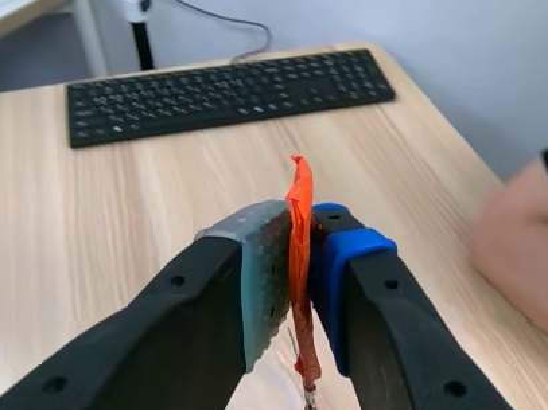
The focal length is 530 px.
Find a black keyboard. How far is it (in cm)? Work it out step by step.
Position in the image: (183, 100)
Edges: (67, 117), (380, 70)
Apparent size = sqrt((380 - 67)^2 + (117 - 70)^2) = 317 px
Actual size: about 41.5 cm
Distance = focal length * actual size / apparent size = 530 * 41.5 / 317 = 69.4 cm
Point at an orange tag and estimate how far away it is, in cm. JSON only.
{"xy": [299, 270], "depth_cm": 12.0}
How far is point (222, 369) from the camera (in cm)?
9.7
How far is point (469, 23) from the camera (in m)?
0.773
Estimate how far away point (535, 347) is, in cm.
47.9
